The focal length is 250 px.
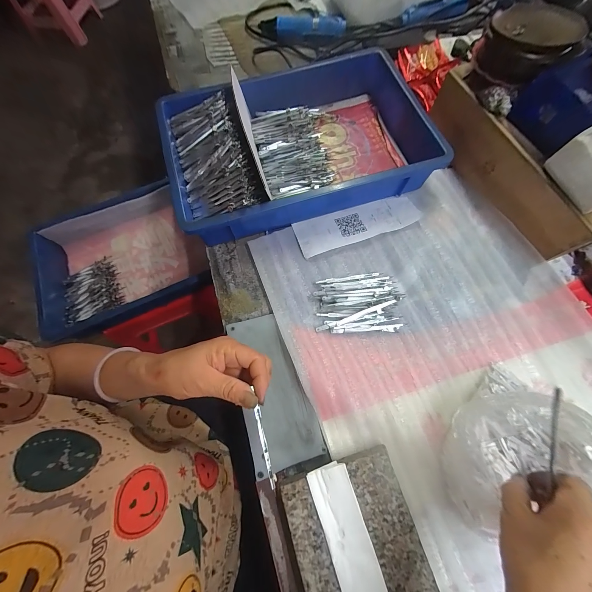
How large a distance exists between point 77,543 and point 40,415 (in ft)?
0.369

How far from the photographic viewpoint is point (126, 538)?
19.0 cm

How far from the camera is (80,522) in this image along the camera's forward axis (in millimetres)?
174

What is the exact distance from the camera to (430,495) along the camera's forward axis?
0.995ft

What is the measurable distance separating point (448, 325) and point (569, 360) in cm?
17.1

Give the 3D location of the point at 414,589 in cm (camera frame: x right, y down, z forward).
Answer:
(12.2, 30.3, 25.8)

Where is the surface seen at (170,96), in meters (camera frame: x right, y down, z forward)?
(-0.219, -0.347, 0.435)

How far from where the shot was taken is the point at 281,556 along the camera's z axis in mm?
286

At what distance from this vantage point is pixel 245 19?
617 mm

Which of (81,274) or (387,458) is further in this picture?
(81,274)

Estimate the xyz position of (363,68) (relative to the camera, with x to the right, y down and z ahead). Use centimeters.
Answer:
(13.0, -44.1, 48.4)

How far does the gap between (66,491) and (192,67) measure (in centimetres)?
80.2

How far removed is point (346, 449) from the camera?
0.324 m

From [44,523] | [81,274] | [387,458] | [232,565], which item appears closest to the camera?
[44,523]

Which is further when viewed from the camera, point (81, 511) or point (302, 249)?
point (302, 249)

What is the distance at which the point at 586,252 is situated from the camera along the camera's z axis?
40.7 centimetres

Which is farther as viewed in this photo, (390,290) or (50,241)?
(50,241)

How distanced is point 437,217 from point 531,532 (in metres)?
0.396

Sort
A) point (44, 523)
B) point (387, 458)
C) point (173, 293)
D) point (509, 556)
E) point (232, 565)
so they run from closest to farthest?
point (44, 523), point (509, 556), point (387, 458), point (232, 565), point (173, 293)

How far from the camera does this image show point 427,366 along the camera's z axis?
349mm

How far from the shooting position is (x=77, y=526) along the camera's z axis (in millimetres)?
172

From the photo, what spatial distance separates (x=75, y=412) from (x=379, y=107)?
0.687m

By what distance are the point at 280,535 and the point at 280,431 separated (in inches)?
4.33
